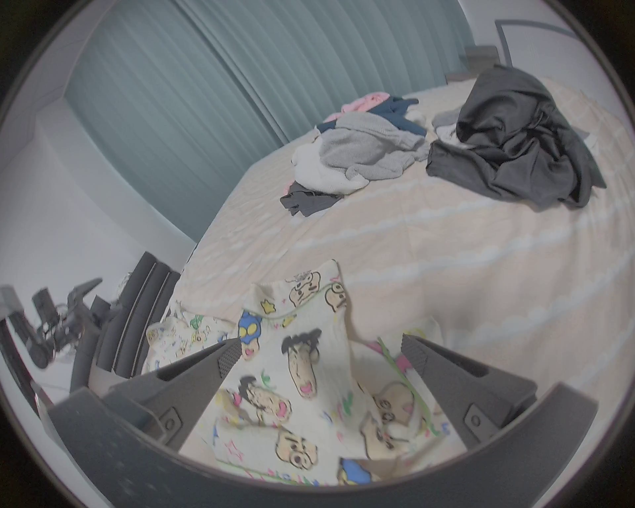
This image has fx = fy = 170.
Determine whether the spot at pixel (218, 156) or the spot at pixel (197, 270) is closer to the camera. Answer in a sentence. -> Checking the spot at pixel (218, 156) against the spot at pixel (197, 270), the one with less depth is the spot at pixel (197, 270).
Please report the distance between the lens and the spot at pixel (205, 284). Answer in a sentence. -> The camera sees the spot at pixel (205, 284) at a depth of 38.2 cm.
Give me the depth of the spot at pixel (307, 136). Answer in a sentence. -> The image puts the spot at pixel (307, 136) at a depth of 86.5 cm.
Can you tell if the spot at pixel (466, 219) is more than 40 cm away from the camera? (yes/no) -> no
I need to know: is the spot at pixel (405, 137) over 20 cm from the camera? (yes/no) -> yes
